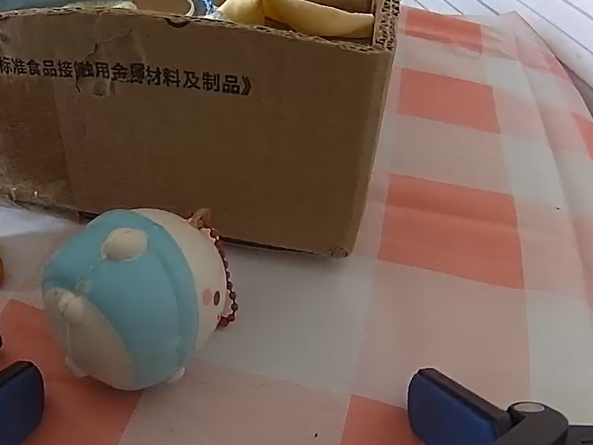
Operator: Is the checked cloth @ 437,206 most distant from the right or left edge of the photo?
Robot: left
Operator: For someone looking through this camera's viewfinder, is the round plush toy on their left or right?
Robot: left
